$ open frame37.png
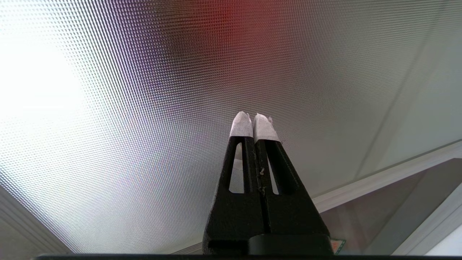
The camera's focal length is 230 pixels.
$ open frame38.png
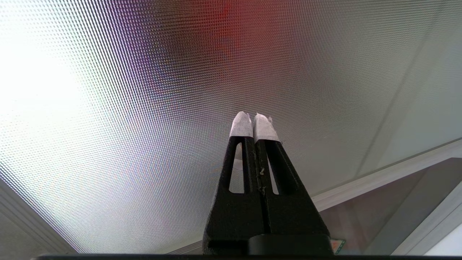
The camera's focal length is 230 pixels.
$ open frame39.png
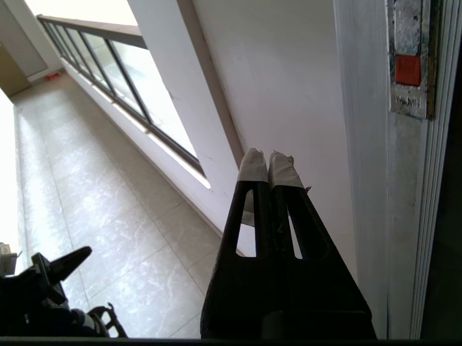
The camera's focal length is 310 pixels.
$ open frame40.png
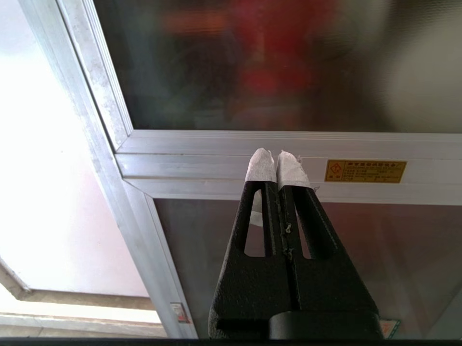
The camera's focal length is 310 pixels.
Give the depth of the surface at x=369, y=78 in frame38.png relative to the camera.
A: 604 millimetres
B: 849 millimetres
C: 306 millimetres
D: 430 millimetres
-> C
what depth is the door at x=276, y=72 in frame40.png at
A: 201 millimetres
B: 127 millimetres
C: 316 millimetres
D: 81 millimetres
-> C
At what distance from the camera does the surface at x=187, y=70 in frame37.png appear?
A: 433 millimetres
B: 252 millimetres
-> B
